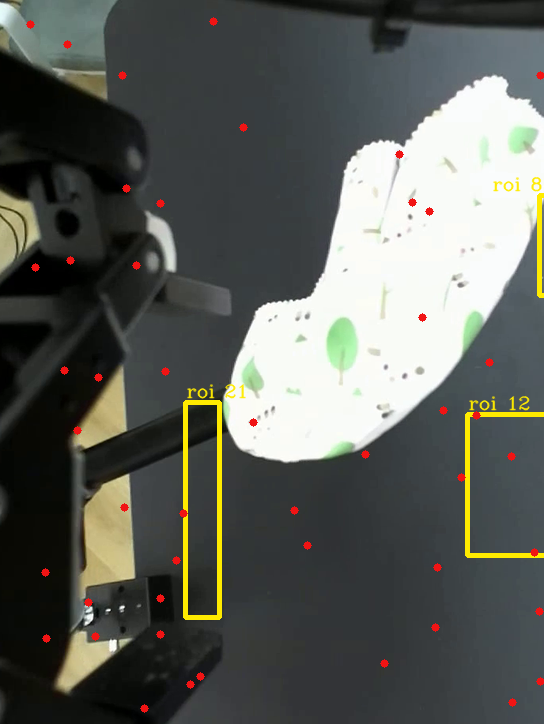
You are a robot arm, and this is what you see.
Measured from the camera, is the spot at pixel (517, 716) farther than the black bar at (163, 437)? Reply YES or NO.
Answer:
YES
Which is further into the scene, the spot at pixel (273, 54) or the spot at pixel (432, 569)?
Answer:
That's the spot at pixel (273, 54).
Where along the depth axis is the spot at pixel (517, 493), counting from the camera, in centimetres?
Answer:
Depth: 40.9 cm.
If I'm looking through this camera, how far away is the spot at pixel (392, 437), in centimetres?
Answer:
Approximately 45.4 cm.
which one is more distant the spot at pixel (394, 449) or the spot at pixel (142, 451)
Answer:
The spot at pixel (394, 449) is more distant.
